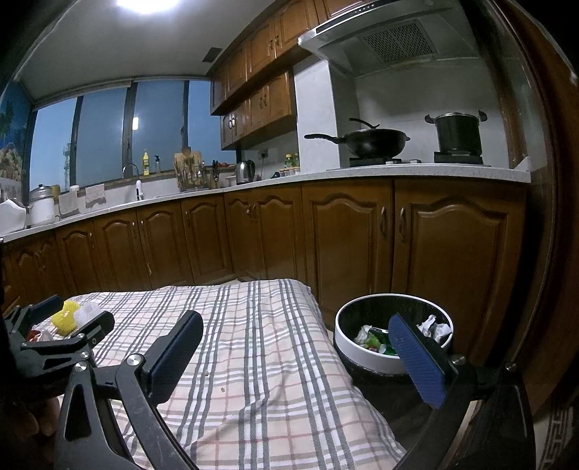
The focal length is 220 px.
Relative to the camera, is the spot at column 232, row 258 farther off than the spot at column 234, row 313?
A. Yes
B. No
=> A. Yes
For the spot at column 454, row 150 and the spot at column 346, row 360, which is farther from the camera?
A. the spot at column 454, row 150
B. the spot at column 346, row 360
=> A. the spot at column 454, row 150
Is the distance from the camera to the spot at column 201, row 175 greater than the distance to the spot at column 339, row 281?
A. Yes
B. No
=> A. Yes
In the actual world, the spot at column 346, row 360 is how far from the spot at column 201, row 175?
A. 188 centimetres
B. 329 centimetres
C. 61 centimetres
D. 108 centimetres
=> A. 188 centimetres
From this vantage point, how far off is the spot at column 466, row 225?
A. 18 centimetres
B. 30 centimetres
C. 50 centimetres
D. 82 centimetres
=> C. 50 centimetres
